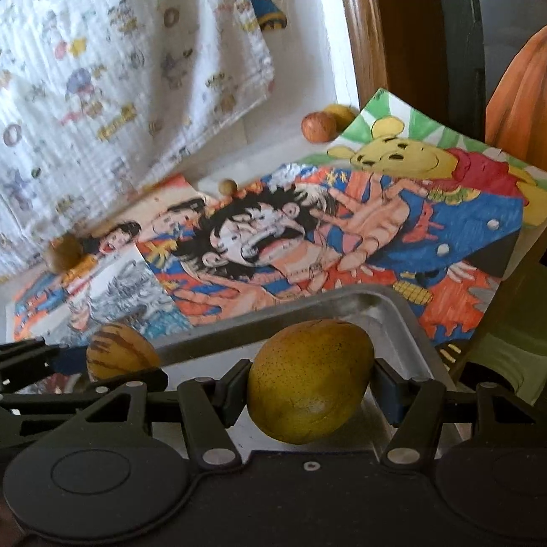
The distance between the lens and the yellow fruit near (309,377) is 4.2 in.
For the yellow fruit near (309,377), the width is 1.7 in.
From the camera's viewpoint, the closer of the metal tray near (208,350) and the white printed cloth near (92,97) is the metal tray.
